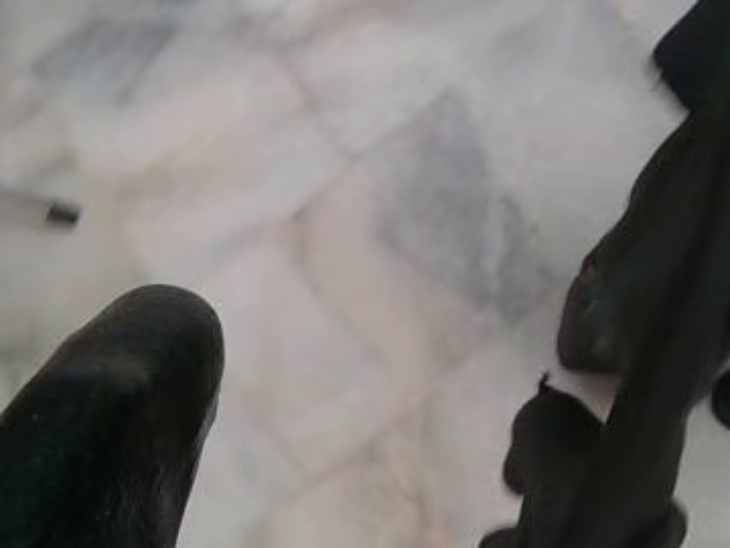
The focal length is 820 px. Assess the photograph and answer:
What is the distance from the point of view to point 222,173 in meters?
0.93

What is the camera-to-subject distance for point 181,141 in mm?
942

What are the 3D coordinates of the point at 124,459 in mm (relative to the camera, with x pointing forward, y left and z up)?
(69, 20, -16)

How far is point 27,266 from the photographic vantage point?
982 mm

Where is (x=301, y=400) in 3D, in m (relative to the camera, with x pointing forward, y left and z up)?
(0.870, 0.065, -0.137)

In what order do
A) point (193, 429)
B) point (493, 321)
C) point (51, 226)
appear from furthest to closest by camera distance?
point (51, 226)
point (493, 321)
point (193, 429)

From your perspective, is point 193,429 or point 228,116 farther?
point 228,116

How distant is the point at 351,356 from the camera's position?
859 mm

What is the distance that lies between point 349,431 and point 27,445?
799 mm

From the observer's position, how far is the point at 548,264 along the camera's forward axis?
0.81 m

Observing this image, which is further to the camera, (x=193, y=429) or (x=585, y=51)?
(x=585, y=51)

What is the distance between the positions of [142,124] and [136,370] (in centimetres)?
92.7

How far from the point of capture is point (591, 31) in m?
0.83

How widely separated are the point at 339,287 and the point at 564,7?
1.228ft

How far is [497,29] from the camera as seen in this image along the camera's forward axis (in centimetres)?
85.7

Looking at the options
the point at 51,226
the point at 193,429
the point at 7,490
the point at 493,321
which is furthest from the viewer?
the point at 51,226

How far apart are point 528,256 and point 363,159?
0.676 ft

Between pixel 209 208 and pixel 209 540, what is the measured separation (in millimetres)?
364

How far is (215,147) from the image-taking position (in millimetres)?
930

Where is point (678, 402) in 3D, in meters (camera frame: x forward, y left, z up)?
(0.202, -0.080, -0.033)

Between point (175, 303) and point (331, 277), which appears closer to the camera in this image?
point (175, 303)

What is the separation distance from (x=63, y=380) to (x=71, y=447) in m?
0.01

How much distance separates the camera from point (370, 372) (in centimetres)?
85.1
